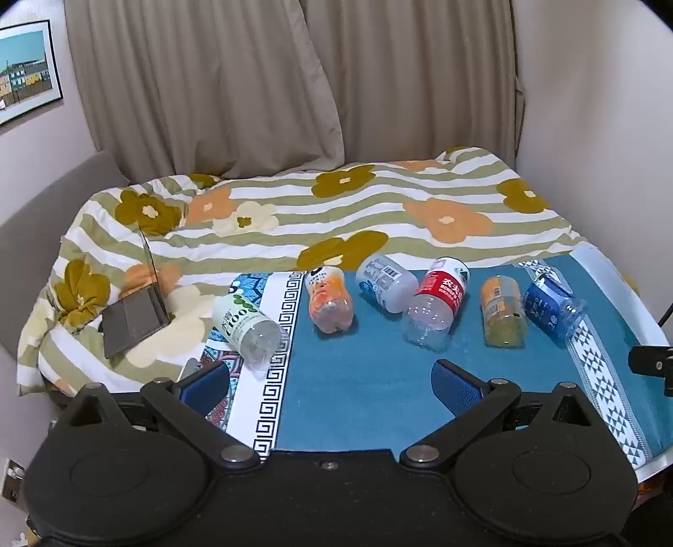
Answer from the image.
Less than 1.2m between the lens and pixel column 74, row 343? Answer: yes
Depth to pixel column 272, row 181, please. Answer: It's 1.30m away.
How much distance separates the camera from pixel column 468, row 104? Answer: Roughly 1.26m from the viewpoint.
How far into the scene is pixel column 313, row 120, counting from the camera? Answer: Estimated at 1.25m.
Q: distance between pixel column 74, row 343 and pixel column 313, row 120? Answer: Around 1.28m, point to point.
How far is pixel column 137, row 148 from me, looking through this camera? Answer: Pixel column 137, row 148 sits about 1.33m away.
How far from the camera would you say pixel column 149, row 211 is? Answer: 1.14m from the camera.
